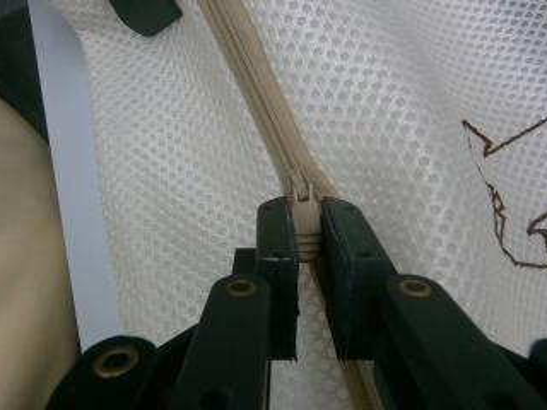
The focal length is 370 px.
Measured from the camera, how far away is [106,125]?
148mm

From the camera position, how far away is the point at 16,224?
0.185 m

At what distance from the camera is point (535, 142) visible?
14.6 cm

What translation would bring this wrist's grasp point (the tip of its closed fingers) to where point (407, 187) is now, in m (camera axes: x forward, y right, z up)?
(0.004, 0.033, 0.012)

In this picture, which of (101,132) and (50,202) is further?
(50,202)

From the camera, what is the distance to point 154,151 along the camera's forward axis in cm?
12.8

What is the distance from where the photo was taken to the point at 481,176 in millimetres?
136

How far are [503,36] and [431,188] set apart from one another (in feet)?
0.301

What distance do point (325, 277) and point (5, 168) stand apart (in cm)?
19.2

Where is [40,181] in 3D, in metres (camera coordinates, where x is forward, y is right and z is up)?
(0.203, -0.128, 0.013)

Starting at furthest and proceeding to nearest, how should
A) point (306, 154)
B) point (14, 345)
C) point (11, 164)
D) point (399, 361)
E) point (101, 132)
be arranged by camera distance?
point (11, 164) > point (14, 345) > point (101, 132) > point (306, 154) > point (399, 361)

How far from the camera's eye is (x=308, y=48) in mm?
116

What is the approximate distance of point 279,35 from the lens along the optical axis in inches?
3.99

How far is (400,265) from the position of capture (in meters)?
0.104

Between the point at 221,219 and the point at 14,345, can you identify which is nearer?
the point at 221,219

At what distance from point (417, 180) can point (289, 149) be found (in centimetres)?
4.4

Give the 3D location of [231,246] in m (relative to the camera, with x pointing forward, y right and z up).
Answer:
(0.105, -0.012, -0.012)

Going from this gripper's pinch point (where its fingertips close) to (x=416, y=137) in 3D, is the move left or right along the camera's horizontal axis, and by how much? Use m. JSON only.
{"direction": "right", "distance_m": 0.036}

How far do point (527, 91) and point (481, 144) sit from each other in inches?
1.18

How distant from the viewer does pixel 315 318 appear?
0.095 meters

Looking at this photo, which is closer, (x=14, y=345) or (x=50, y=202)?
(x=14, y=345)

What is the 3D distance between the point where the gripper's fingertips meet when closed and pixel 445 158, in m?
0.050

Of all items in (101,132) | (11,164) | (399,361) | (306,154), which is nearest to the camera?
(399,361)

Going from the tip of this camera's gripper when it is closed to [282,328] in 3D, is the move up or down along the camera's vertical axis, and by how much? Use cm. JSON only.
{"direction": "down", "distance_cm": 1.9}

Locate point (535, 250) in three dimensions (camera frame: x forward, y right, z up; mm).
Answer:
(137, 97, -17)

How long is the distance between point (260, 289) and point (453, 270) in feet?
0.244

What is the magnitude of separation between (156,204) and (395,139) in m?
0.078
